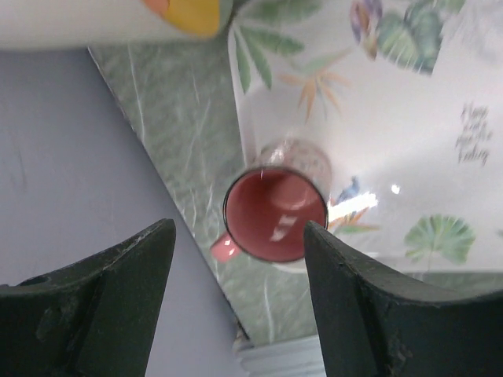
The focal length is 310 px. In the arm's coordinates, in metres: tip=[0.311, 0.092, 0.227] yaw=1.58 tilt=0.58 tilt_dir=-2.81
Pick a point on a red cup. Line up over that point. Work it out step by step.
Red cup: at (281, 192)
Spot straight below the gripper: (279, 176)
Offset right in the image ≈ -0.010 m
Offset up in the image ≈ -0.049 m
Image right, in the arm's axes = (cos(yaw), sin(yaw)) = (cos(1.58), sin(1.58)) = (-0.009, 1.000)
Image up, in the arm's axes = (-sin(yaw), cos(yaw)) = (-1.000, -0.009)
Move = offset right × image right + offset up × image up = -0.010 × (-0.009, 1.000) + (-0.049) × (-1.000, -0.009) = (0.049, -0.010) m
New position = tip + move = (0.311, 0.092) + (0.049, -0.010) = (0.360, 0.082) m
Distance to move = √(0.049² + (-0.010)²) = 0.050 m
Lined up before moving (within 0.02 m)? 0.050 ≥ 0.02, so no
